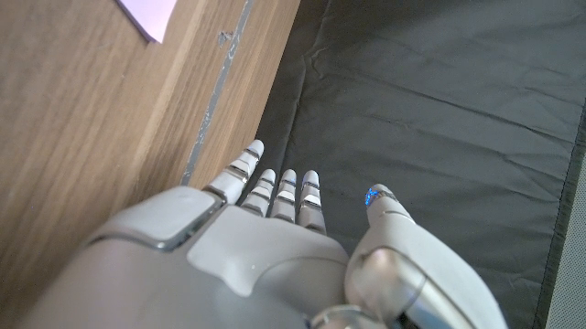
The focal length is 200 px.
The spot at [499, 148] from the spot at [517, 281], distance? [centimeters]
My estimate is 32.0 centimeters.
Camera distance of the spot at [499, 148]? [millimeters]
Depth: 535 millimeters.
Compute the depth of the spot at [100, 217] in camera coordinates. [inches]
Around 5.5 inches.
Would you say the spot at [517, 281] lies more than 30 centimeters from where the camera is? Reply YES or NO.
YES.
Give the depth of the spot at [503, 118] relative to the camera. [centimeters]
About 53.9 centimeters from the camera.
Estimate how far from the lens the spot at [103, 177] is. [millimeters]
The depth is 134 millimeters.
